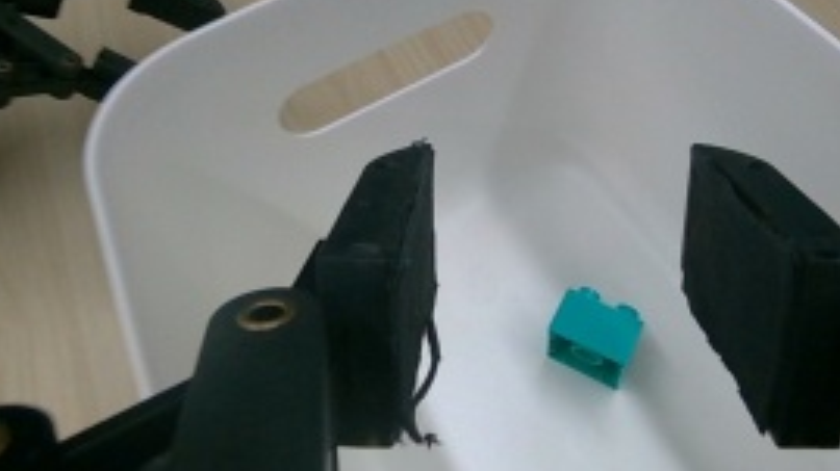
(1) Give me the width of the small teal block seen at (591, 329), please. (Unit: cm)
Solution: I'd say 3.1 cm.
